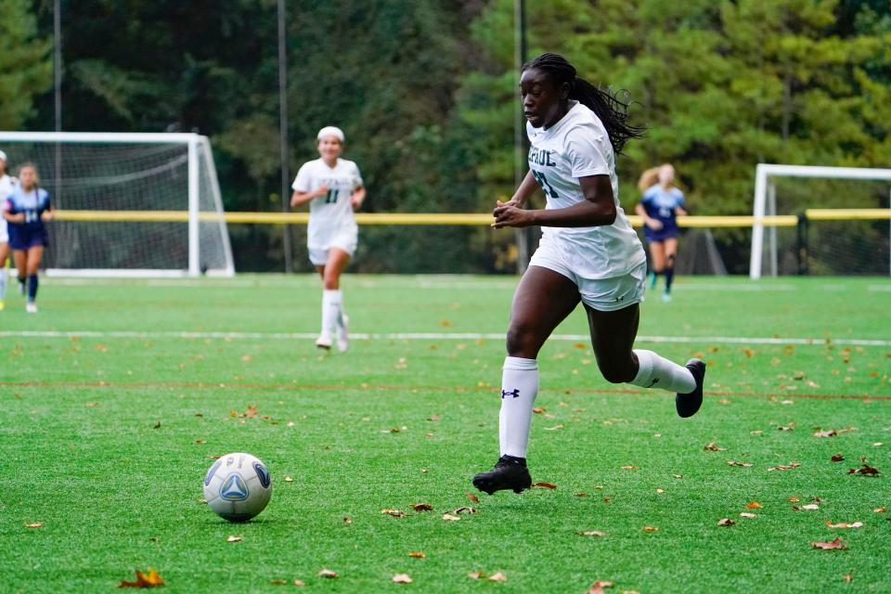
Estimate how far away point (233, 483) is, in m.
10.047
